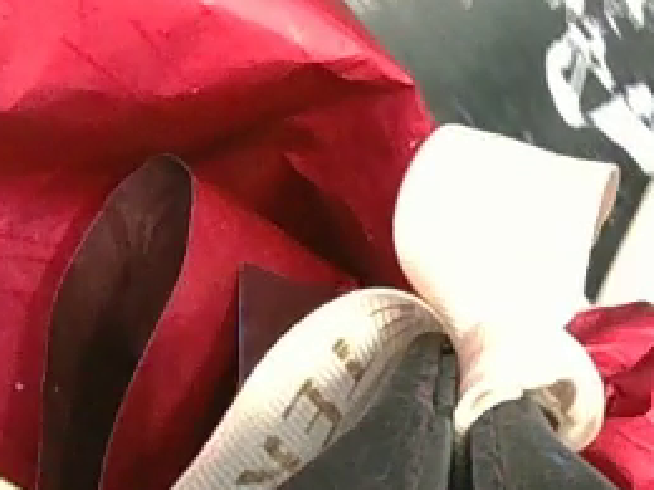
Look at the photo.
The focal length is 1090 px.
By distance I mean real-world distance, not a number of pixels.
Distance between point (328, 182) and point (436, 23) please
Reply in plain English. Answer: roughly 98 mm
Range to point (398, 305)? Reply in plain English. Answer: 136 mm or so.
What's the depth of point (320, 31) in this frame? Reply in plain English. Answer: Depth: 152 mm.
please estimate depth for point (300, 378)
Reply in plain English. Answer: Maybe 134 mm.
Quick one: point (328, 182) or point (383, 446), which is farther out from the camera? Reply in plain English. Answer: It's point (328, 182).
